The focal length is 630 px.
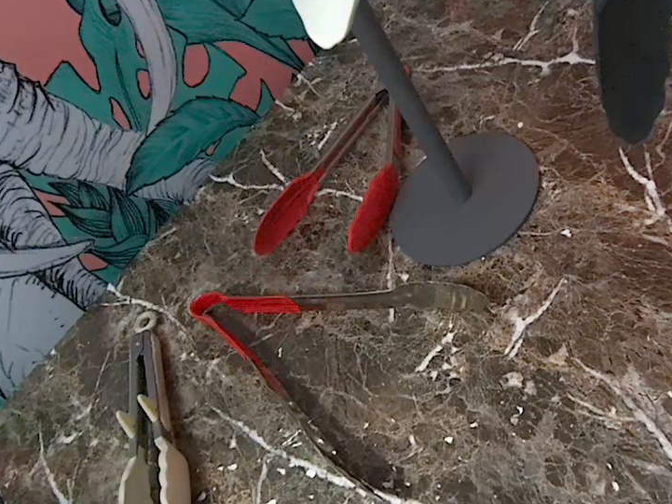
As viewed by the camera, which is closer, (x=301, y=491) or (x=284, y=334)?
(x=301, y=491)

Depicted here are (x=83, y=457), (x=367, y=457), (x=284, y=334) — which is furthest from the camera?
(x=83, y=457)

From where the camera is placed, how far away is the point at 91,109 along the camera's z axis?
0.76m

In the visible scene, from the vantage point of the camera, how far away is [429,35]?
2.372 feet

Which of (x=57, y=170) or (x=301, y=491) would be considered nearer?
(x=301, y=491)

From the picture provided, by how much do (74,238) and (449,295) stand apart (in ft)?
1.59

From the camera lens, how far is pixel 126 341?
2.272 ft

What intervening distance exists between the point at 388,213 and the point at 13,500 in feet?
1.40

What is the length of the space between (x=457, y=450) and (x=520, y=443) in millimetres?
46

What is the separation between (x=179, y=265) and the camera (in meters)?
0.72

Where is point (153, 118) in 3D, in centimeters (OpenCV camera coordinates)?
(-20.0, -14.3, 80.0)

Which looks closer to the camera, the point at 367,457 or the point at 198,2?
the point at 367,457

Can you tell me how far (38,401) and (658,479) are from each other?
61.7cm

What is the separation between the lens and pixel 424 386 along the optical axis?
0.46 m

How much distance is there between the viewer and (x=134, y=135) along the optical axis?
31.25 inches

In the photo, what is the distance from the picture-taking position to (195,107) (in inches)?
32.43

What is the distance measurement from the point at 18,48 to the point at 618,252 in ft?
1.99

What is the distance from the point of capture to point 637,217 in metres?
0.44

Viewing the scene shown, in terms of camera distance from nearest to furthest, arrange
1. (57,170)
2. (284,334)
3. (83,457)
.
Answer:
(284,334)
(83,457)
(57,170)

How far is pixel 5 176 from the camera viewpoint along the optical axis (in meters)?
0.73

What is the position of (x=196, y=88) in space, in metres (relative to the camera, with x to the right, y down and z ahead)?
(-0.156, -0.181, 0.816)

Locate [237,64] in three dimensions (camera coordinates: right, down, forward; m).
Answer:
(-0.111, -0.216, 0.835)

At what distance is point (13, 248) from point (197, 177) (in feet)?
0.69
